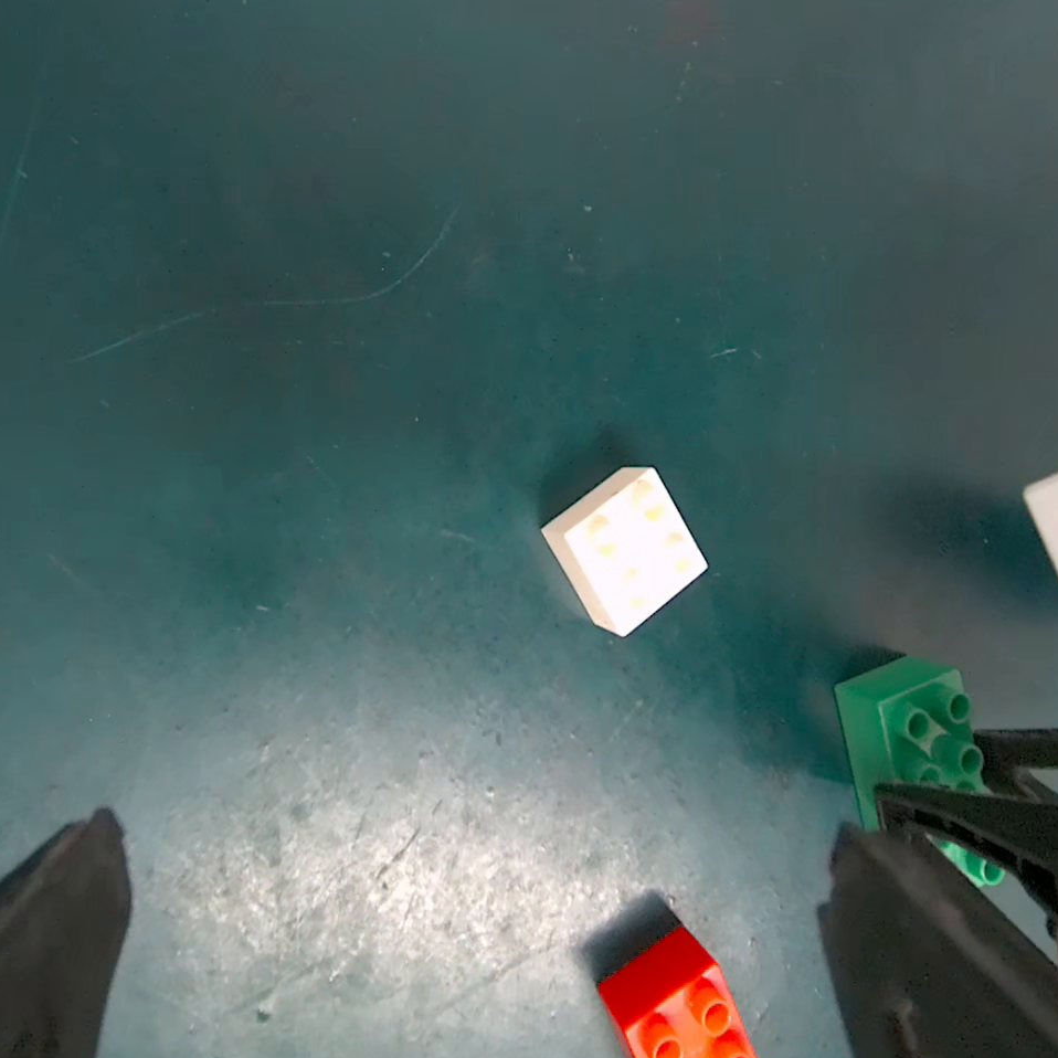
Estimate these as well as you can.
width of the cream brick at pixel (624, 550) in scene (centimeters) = 3.5
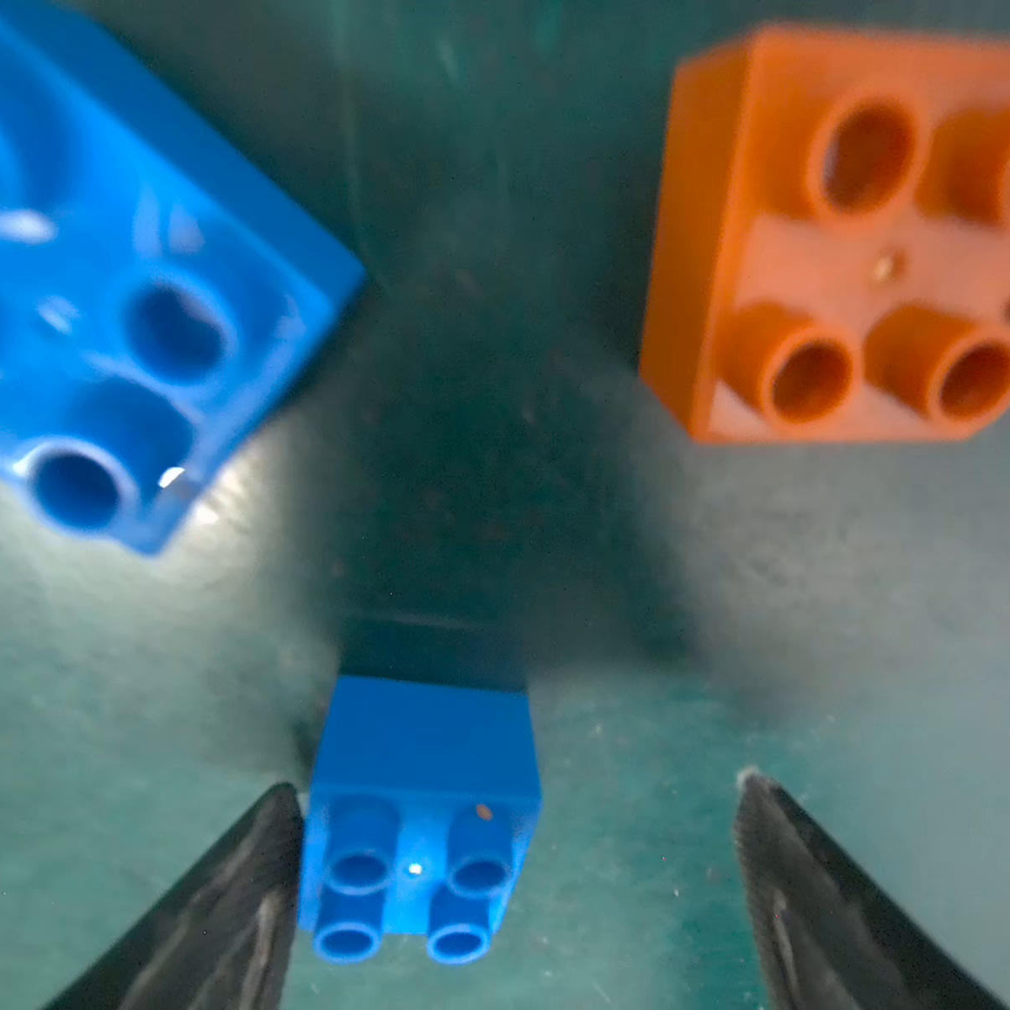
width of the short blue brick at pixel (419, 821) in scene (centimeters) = 3.1
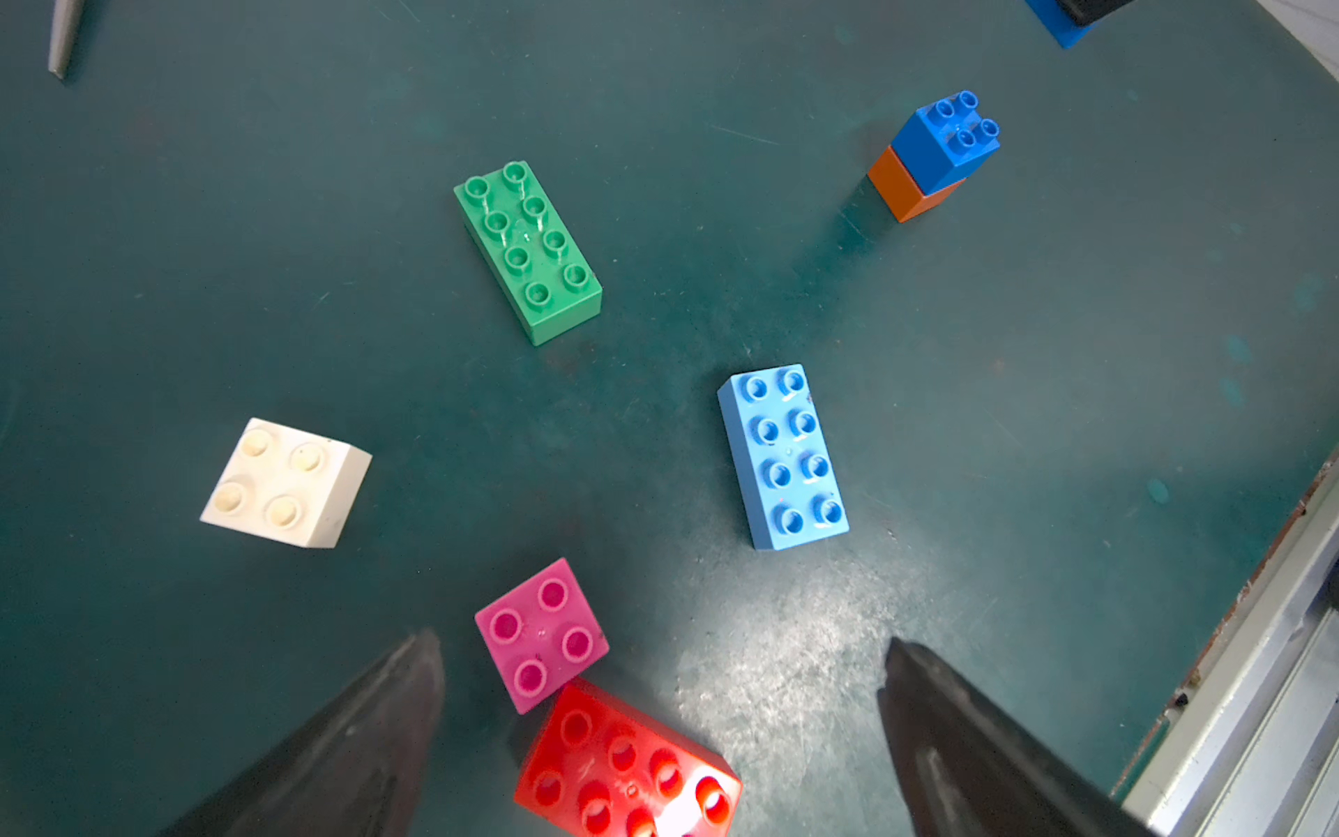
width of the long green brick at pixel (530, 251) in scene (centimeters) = 3.1
